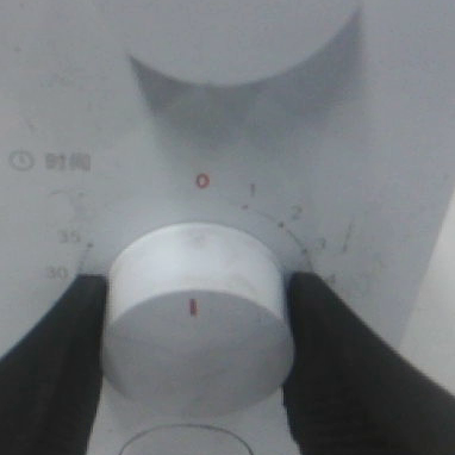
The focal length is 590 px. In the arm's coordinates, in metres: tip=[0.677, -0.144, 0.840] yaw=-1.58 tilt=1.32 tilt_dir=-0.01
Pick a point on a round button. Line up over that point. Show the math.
Round button: pixel (185, 453)
Going straight down, the gripper lands at: (191, 315)
Error right in the image ≈ 0.000 m
Error up in the image ≈ 0.002 m
Image right, in the arm's axes = (cos(yaw), sin(yaw)) = (cos(-1.58), sin(-1.58)) = (-0.009, -1.000)
Image up, in the arm's axes = (-sin(yaw), cos(yaw)) = (1.000, -0.009)
Move = error right × image right + error up × image up = 0.000 × (-0.009, -1.000) + 0.002 × (1.000, -0.009) = (0.002, 0.000) m
Goal = tip + move = (0.677, -0.144) + (0.002, 0.000) = (0.679, -0.144) m
Distance to move = √(0.002² + 0.000²) = 0.002 m
Lined up already (within 0.02 m)? 0.002 < 0.02, so yes
